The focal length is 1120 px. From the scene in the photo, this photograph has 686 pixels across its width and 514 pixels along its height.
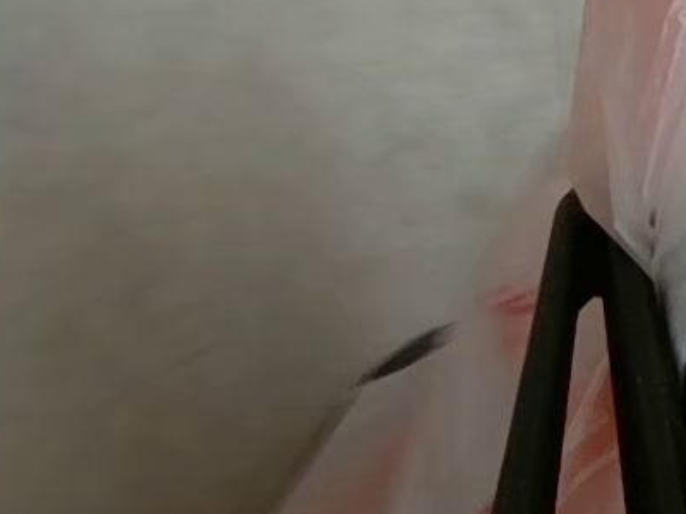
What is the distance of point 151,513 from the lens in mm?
339

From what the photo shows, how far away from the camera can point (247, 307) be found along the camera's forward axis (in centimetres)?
35.2

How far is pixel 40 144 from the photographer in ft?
1.00

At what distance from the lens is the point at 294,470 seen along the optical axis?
0.37m

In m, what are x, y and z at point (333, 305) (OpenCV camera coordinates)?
(-0.001, 0.016, 0.371)

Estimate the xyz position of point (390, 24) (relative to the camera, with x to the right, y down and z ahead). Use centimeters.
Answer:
(1.7, -7.6, 37.0)

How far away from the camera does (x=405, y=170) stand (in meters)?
0.38

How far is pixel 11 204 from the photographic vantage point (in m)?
0.30

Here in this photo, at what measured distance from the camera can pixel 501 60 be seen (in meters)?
0.40

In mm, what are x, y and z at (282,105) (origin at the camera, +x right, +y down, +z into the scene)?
(-17, -46, 349)

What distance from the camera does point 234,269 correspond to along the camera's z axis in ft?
1.14

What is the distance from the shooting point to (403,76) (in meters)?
0.38
